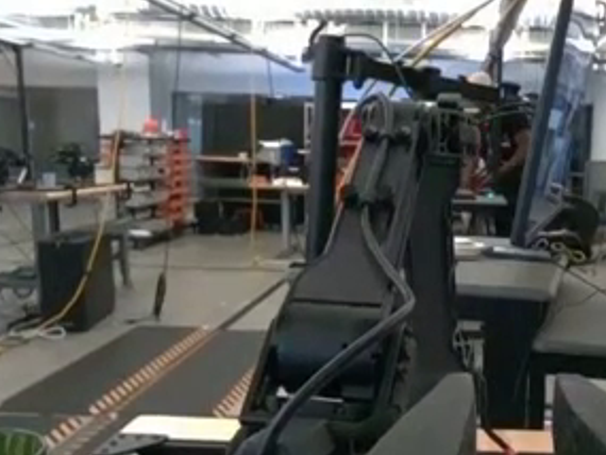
> Depth reading at point (60, 271), in m? Number only.
4.95
> Depth reading at point (169, 96), in m? Number only.
6.31
> Depth reading at point (566, 441), in m? Number only.
0.08
